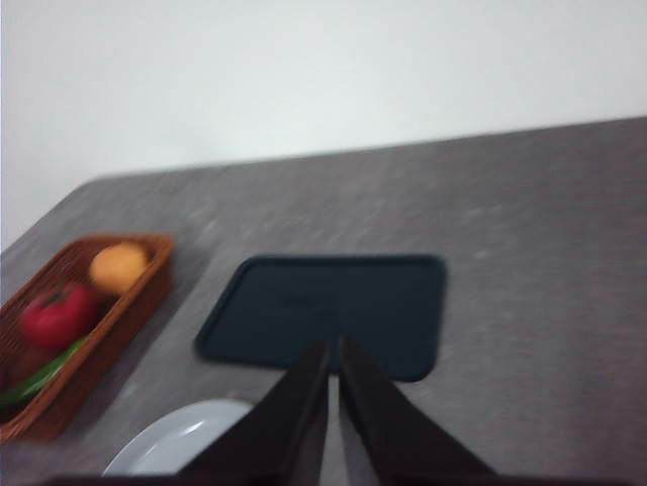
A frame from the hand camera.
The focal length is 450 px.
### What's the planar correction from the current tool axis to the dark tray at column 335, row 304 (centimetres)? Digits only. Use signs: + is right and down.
[0.4, 17.4]

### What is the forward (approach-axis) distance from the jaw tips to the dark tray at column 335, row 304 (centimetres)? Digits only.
34.0

